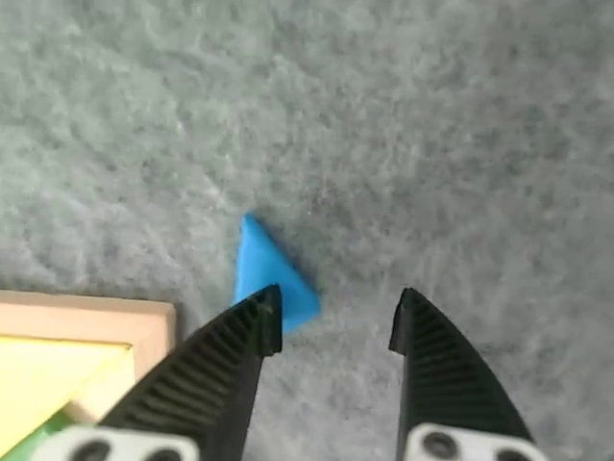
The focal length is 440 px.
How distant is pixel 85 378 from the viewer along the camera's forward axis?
0.124 metres

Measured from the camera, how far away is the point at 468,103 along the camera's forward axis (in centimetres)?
11.4

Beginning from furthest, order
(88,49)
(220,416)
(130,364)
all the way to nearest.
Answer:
(130,364) → (88,49) → (220,416)

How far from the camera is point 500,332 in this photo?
0.430 ft

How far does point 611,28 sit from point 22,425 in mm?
194

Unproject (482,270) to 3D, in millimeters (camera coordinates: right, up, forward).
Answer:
(50, -12, 126)

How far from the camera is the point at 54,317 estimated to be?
4.74 inches

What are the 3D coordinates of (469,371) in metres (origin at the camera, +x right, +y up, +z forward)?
(0.034, -0.029, 0.092)

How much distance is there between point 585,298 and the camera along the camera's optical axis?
0.128m

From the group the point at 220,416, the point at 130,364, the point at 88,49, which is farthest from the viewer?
the point at 130,364

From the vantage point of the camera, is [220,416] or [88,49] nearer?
[220,416]

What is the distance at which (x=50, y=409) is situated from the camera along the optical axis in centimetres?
12.6

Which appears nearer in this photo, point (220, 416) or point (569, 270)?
point (220, 416)

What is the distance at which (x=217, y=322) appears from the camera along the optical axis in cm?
10.5

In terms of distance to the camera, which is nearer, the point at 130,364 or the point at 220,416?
the point at 220,416

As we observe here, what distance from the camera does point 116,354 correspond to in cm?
12.3

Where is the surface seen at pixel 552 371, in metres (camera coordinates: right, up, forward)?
(0.075, -0.043, 0.134)

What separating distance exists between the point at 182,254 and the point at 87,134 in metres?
0.040

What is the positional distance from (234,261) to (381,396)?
0.205 ft

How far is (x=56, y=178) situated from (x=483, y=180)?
4.56 inches

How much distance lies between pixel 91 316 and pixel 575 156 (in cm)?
13.8

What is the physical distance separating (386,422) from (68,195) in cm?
11.6

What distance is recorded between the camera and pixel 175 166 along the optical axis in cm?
11.7
